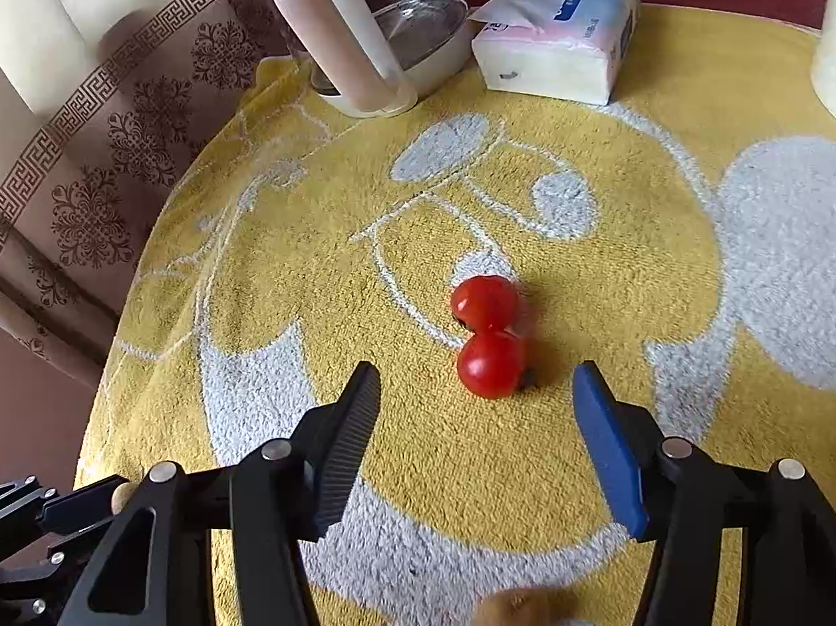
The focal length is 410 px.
What does the red tomato seen at (483,301) measure across? Roughly is fine. Answer: 30 mm
How far is the tissue pack seen at (564,49) to the red tomato seen at (483,301)? Roughly is fine. Answer: 162 mm
please estimate depth for the tissue pack
Roughly is fine. Answer: 218 mm
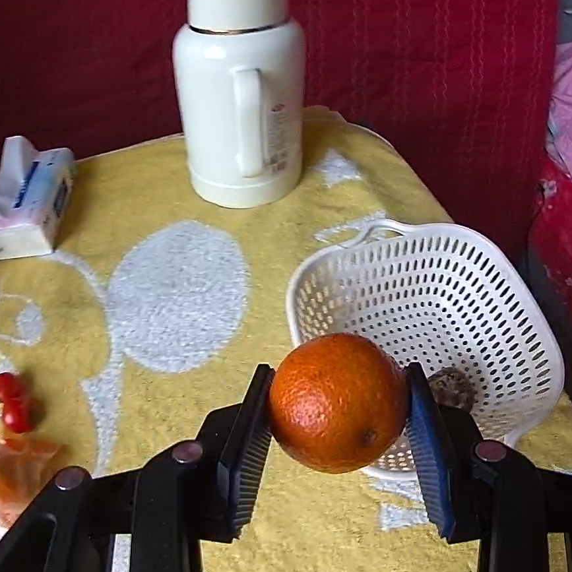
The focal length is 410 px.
What does the small orange seen at (336,394) measure across? Roughly is fine. Answer: 37 mm
How far is the yellow towel seen at (146,325) to the tissue pack seen at (18,215)? Roughly is fine. Answer: 191 mm
please estimate depth for the small orange seen at (336,394)
Roughly is fine. Answer: 97 mm
